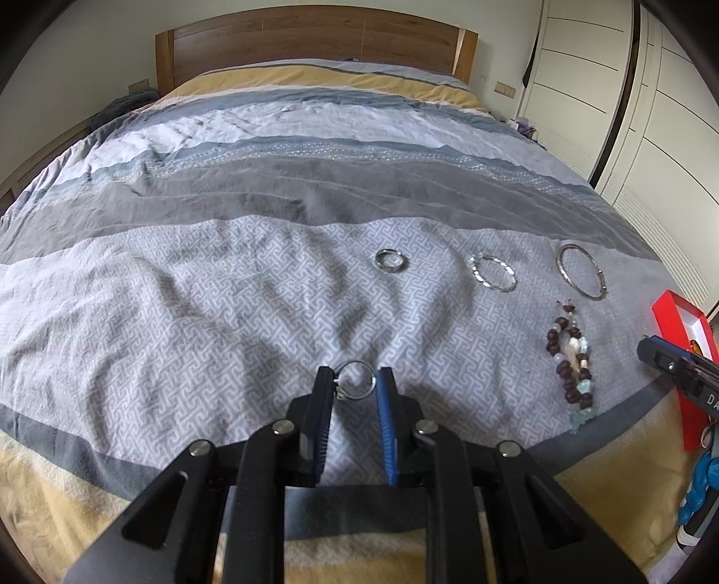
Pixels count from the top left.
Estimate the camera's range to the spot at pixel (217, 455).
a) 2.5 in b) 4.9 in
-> a)
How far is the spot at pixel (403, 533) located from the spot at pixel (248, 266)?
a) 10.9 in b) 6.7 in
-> b)
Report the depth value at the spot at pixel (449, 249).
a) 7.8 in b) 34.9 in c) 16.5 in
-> a)
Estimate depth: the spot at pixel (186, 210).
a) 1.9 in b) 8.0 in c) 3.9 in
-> b)
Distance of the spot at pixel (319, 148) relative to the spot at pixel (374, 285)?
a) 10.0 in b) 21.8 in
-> a)
